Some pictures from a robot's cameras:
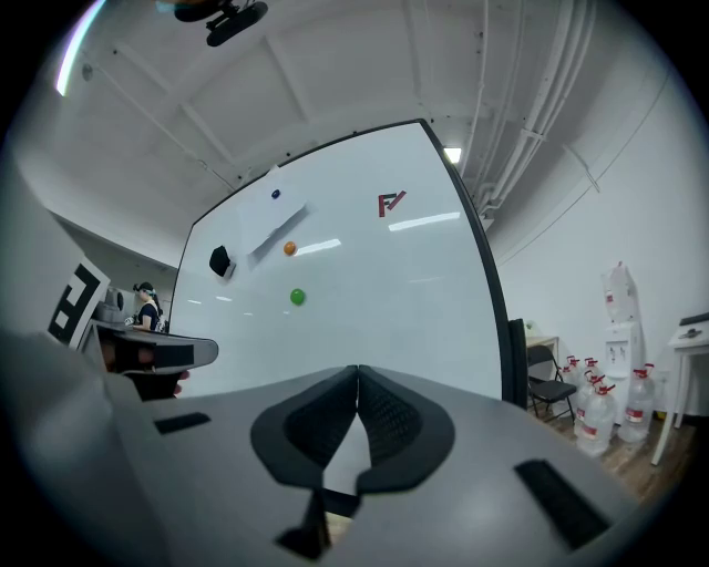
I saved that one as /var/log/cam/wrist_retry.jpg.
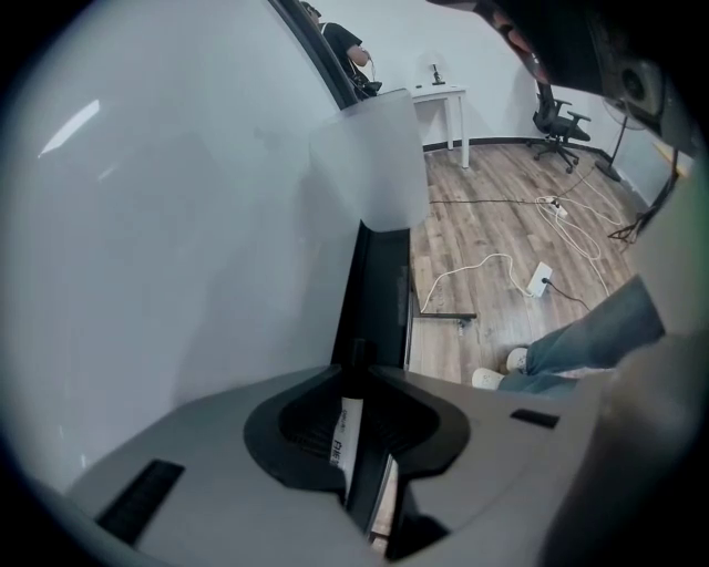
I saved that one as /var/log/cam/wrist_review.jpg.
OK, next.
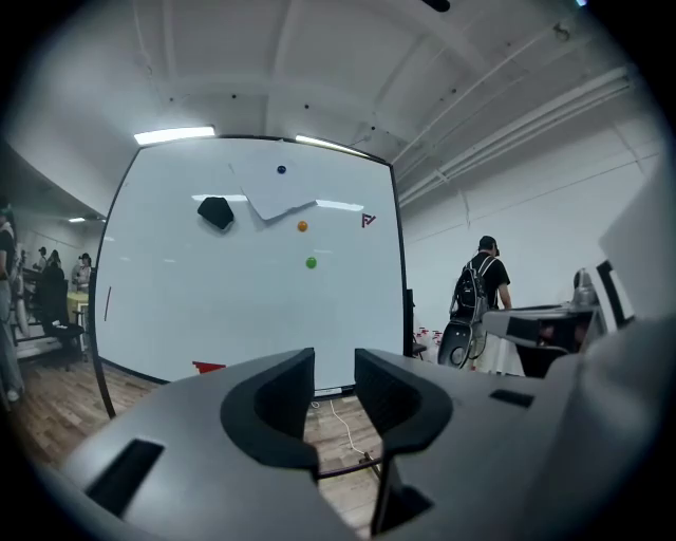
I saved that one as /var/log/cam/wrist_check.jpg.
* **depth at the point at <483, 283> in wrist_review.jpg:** 817mm.
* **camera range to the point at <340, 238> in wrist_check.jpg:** 526mm.
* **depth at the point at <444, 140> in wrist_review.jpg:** 1490mm.
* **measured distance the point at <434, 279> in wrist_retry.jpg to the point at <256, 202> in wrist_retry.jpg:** 584mm.
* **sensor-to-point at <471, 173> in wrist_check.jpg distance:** 1903mm.
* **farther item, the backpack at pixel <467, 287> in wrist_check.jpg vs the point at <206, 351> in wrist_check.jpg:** The backpack at pixel <467, 287> in wrist_check.jpg.
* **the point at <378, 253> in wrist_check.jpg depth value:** 563mm.
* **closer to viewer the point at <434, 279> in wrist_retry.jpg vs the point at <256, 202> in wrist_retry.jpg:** The point at <434, 279> in wrist_retry.jpg.
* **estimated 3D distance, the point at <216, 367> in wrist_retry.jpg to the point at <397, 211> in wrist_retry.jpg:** 604mm.
